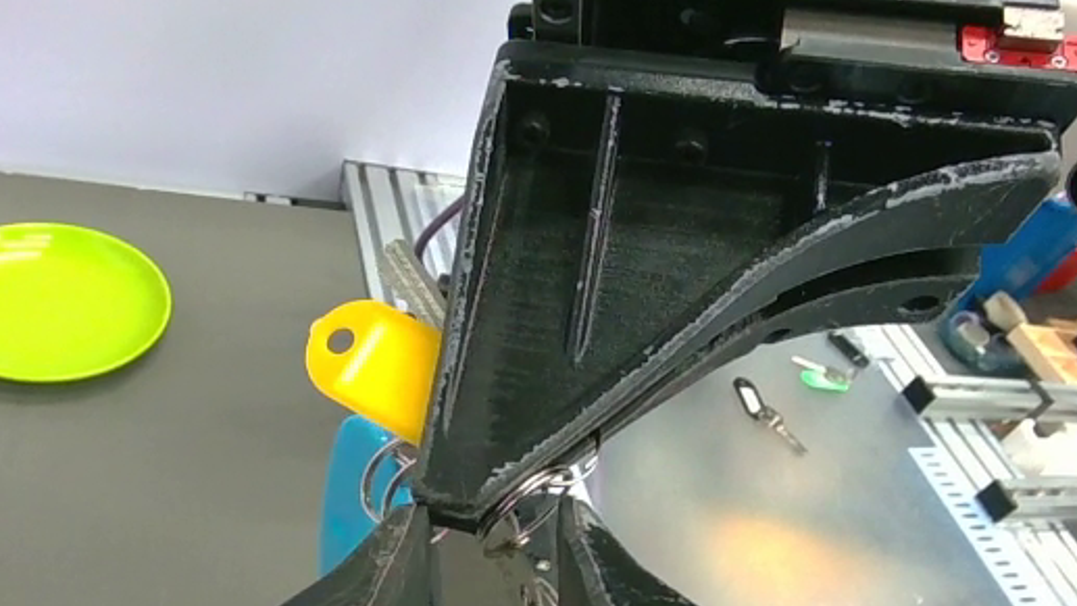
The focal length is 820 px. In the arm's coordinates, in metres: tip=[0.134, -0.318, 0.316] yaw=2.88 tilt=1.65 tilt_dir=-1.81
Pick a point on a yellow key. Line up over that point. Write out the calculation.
Yellow key: at (371, 357)
Where the gripper would land: (490, 520)
Error right in the image ≈ -0.026 m
Error up in the image ≈ 0.021 m
Image right, in the arm's axes = (cos(yaw), sin(yaw)) = (cos(2.88), sin(2.88)) = (-0.966, 0.259)
Image up, in the arm's axes = (-sin(yaw), cos(yaw)) = (-0.259, -0.966)
Move = error right · image right + error up · image up = -0.026 · (-0.966, 0.259) + 0.021 · (-0.259, -0.966) = (0.020, -0.027) m
New position = tip + move = (0.134, -0.318) + (0.020, -0.027) = (0.154, -0.345) m
Distance to move = √(0.020² + (-0.027)²) = 0.034 m
Lined up already (within 0.02 m)? 0.034 ≥ 0.02, so no
